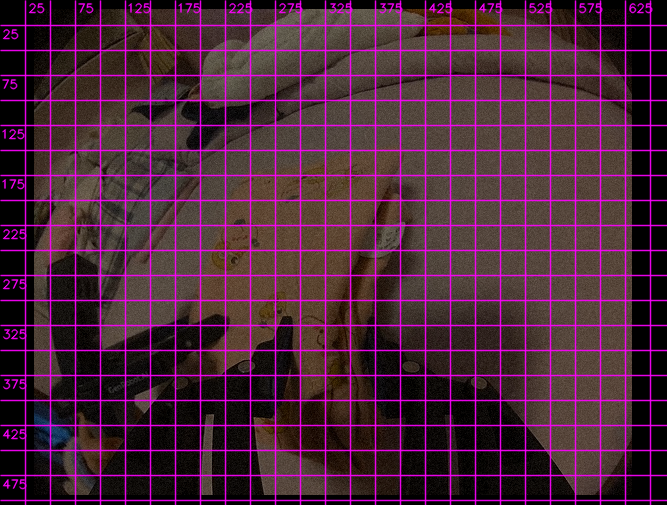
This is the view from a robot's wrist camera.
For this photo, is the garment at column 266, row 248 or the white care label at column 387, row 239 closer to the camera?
the white care label
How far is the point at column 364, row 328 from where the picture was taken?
about 10.1 centimetres
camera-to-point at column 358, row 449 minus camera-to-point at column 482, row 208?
about -5.2 centimetres
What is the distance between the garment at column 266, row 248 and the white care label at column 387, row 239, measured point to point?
about 10.0 centimetres
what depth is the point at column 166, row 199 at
about 42.9 centimetres
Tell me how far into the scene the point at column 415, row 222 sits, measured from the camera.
about 15.5 centimetres
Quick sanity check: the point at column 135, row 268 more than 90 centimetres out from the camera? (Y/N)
N
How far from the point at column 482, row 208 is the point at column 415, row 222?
about 5.2 centimetres
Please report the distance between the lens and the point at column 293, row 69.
about 33.1 centimetres
